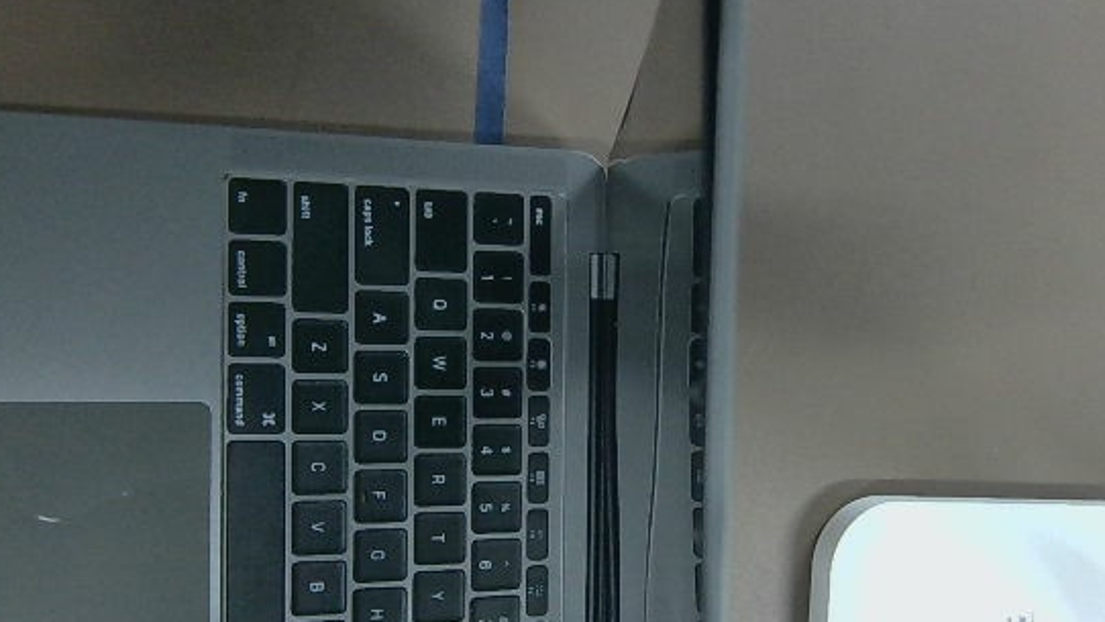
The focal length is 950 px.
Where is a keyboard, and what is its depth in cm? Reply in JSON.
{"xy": [392, 525], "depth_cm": 31.1}
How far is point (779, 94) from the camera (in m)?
0.361
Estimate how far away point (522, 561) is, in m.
0.325
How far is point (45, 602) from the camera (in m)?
0.279
